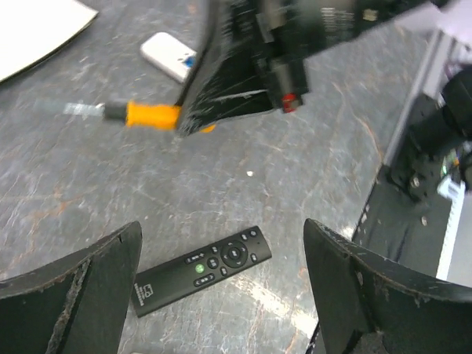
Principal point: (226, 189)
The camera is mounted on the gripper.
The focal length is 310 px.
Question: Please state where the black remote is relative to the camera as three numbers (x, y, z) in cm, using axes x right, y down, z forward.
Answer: (-3.7, 8.5, 30.7)

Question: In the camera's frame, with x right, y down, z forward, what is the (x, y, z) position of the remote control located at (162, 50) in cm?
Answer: (-8.4, -18.4, 40.7)

